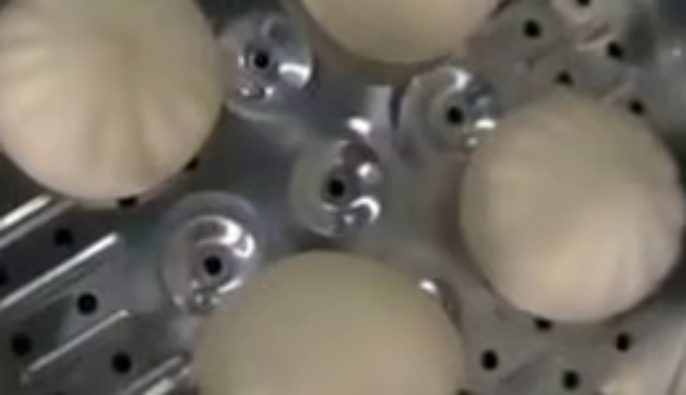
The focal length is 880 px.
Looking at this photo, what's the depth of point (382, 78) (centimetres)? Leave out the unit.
31.7

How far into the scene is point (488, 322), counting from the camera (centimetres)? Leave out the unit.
31.2

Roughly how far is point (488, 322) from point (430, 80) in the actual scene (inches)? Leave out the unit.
3.5

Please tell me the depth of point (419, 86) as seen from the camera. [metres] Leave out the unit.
0.321

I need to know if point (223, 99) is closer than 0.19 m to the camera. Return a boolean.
False

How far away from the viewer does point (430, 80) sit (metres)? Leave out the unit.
0.321

